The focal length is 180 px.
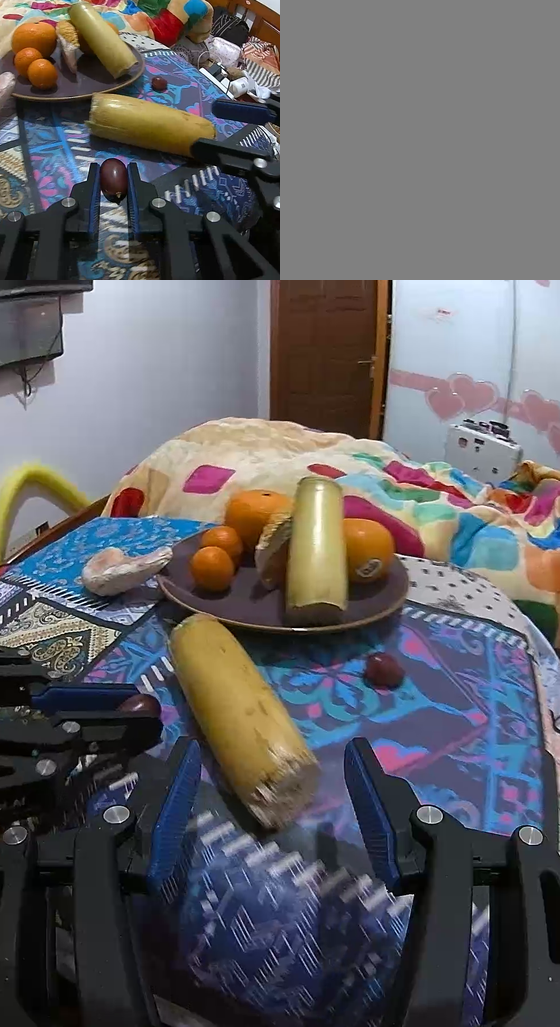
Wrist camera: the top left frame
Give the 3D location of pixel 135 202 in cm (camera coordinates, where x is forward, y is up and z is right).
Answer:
(8.5, -3.1, -0.1)

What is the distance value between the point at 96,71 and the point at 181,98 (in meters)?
0.110

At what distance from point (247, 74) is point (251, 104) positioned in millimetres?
728

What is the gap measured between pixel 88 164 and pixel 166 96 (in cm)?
12.9

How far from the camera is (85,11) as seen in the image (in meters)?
0.157

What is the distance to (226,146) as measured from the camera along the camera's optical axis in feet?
0.343

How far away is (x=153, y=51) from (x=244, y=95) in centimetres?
60.1

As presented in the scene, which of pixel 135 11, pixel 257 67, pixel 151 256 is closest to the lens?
pixel 151 256

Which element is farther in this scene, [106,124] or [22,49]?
[22,49]

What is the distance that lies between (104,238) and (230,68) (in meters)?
0.929

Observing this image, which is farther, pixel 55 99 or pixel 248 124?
pixel 248 124

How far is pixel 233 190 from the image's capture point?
0.475 feet

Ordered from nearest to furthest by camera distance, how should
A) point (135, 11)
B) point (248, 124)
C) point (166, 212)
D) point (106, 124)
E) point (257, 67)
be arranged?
point (166, 212)
point (106, 124)
point (248, 124)
point (135, 11)
point (257, 67)

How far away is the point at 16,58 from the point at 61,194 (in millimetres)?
156

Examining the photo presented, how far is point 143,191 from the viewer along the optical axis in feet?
0.307

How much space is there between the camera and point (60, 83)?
0.575 feet

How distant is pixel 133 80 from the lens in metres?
0.173

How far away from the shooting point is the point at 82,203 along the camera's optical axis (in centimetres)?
8.1

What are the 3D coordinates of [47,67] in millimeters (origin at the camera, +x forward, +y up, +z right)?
(145, 69, -88)

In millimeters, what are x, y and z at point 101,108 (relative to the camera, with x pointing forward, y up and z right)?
(126, 23, -28)

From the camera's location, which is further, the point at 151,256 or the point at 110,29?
the point at 110,29

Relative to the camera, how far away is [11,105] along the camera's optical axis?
0.479ft

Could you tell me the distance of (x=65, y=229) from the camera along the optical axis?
6.4 cm
